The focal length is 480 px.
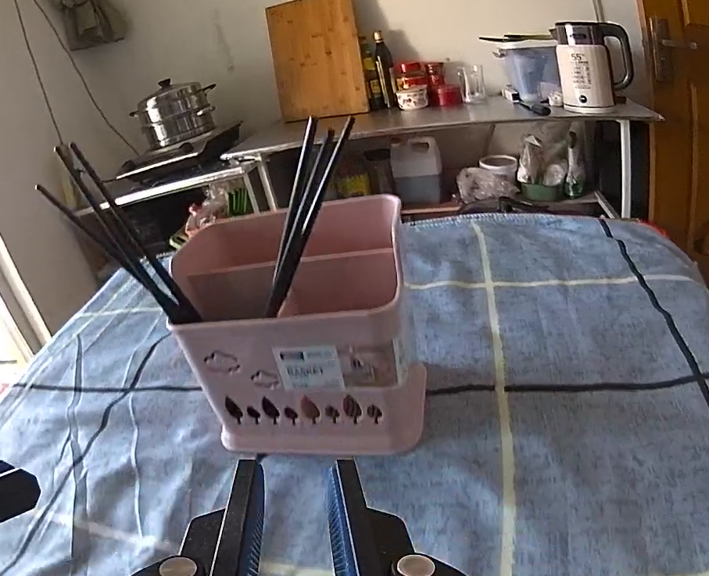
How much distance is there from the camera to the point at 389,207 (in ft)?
1.03

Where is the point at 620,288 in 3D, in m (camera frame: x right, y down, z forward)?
(0.259, -0.007, 0.417)

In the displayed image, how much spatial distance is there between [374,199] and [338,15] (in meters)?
1.39

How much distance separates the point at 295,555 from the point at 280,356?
0.386 feet

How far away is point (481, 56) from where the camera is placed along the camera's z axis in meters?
1.45

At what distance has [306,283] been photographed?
0.993 ft

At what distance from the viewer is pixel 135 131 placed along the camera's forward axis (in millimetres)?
1763

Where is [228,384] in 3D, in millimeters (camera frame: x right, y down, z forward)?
(-82, 63, 302)

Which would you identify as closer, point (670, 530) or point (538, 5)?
point (670, 530)

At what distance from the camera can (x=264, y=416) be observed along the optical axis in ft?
1.03

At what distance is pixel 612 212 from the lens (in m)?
1.30

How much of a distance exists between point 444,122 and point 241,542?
1.24 m

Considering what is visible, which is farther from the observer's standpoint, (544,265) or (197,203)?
(197,203)

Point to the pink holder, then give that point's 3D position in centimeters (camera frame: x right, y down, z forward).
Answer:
[319, 377], at (-2.1, 5.3, 28.4)

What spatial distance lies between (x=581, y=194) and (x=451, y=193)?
448mm

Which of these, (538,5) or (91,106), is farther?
(91,106)

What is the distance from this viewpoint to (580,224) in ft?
1.75

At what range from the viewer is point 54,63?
1.35m
